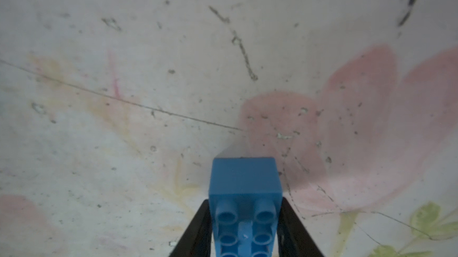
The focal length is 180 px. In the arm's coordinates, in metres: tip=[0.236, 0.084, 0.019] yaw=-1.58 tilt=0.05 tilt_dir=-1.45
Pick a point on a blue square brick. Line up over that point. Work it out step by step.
Blue square brick: at (245, 187)
Going straight down, the gripper lands at: (243, 209)
Error right in the picture ≈ 0.000 m
Error up in the picture ≈ 0.025 m
Picture right, in the arm's axes = (cos(yaw), sin(yaw)) = (cos(-1.58), sin(-1.58)) = (-0.009, -1.000)
Picture up, in the arm's axes = (-sin(yaw), cos(yaw)) = (1.000, -0.009)
Move = error right · picture right + error up · picture up = 0.000 · (-0.009, -1.000) + 0.025 · (1.000, -0.009) = (0.025, 0.000) m
Target = tip + move = (0.236, 0.084) + (0.025, 0.000) = (0.261, 0.084) m
Length of the move = √(0.025² + 0.000²) = 0.025 m
Already lined up (within 0.02 m)? 0.025 ≥ 0.02, so no
